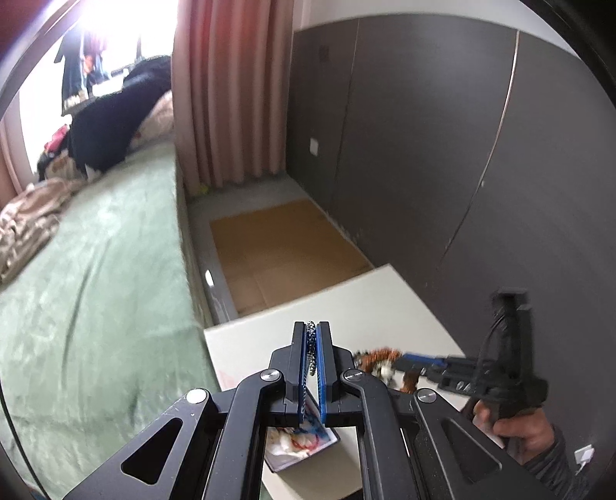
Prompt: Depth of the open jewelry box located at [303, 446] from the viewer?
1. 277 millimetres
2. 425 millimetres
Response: 1.

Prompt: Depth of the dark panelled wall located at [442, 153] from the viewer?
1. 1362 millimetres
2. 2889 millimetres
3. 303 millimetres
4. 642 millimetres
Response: 4.

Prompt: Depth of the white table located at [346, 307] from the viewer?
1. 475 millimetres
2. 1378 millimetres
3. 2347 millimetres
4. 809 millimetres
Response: 1.

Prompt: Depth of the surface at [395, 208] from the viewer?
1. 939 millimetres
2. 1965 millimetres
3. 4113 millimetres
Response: 1.

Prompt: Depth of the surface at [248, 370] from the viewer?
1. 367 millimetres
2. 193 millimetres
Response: 1.

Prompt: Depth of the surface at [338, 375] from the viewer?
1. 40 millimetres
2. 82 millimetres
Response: 2.

